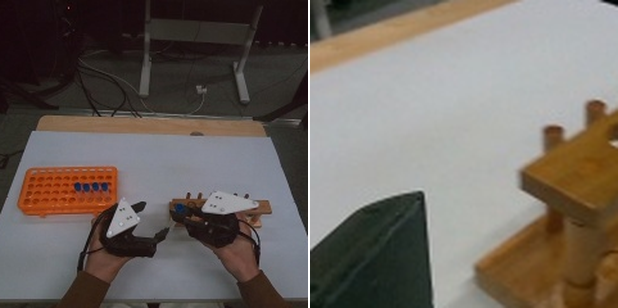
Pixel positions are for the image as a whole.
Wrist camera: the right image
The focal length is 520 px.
depth from camera for the point at (351, 149)
I need it in metres. Round it.
about 0.36 meters
Kindly provide the distance between the wooden tube rack near (609, 173) and the point at (433, 34). I need it in metres. Round it.
about 0.36 meters
what is distance of the point at (382, 151) to the camera
I need it in metres. Round it.
about 0.35 meters
